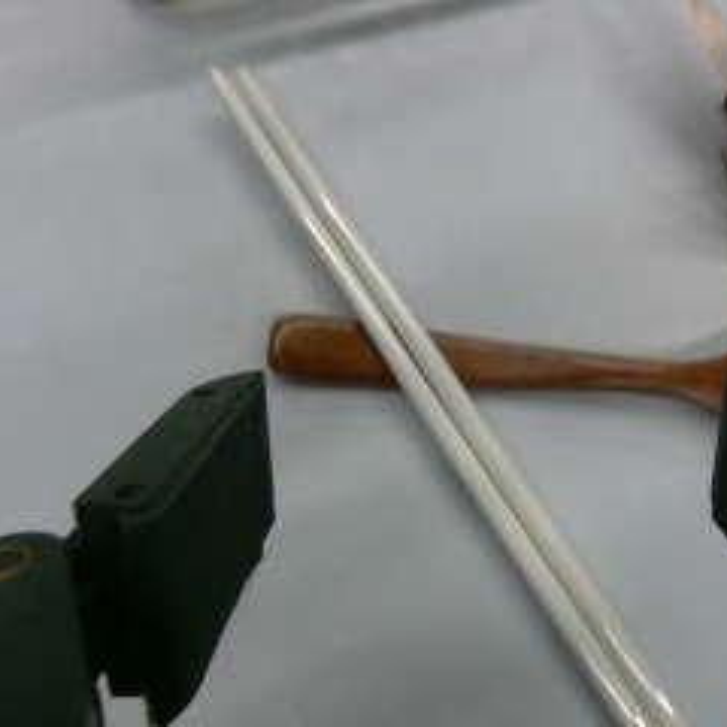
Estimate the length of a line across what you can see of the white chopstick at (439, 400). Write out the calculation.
Real size ≈ 1.3 cm
Edge pixels: (418, 414), (461, 386)
Apparent size = √((461 − 418)² + (414 − 386)²) = 51 px
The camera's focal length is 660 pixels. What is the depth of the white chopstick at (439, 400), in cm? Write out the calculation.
Distance from the camera = focal length × real size / apparent size = 660 × 1.3 / 51 = 16.8 cm
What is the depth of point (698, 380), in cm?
16.8
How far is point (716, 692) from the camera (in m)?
0.160
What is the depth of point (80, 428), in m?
0.154
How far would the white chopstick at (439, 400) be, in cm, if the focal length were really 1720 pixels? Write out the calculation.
Distance from the camera = focal length × real size / apparent size = 1720 × 1.3 / 51 = 43.8 cm
